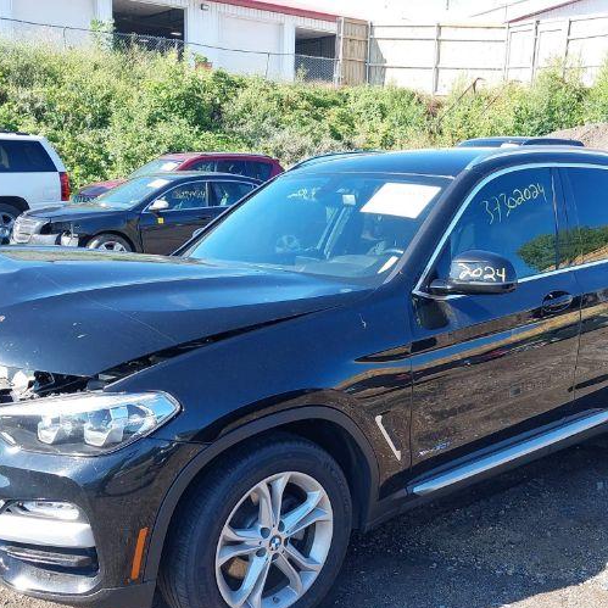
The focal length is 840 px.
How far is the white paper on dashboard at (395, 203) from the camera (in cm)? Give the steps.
Opposite edges: (360, 211), (441, 188)
Real span ≈ 40.2 cm
Span in the image = √((441 - 360)² + (211 - 188)²) = 84 px
Distance = focal length · real span / span in the image = 840 · 40.2 / 84 = 402.0 cm
